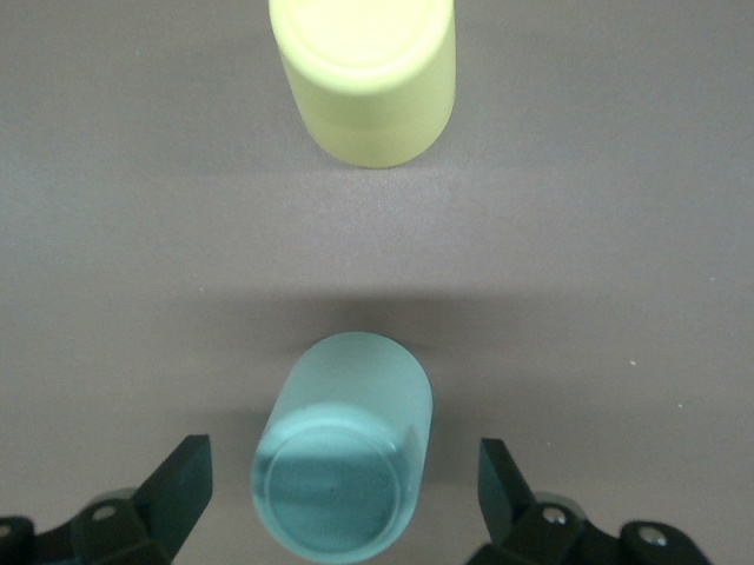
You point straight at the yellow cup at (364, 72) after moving 0.006 metres right and 0.127 metres up.
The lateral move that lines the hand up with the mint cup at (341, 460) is 0.002 metres left.
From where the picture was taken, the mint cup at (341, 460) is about 0.145 metres away.
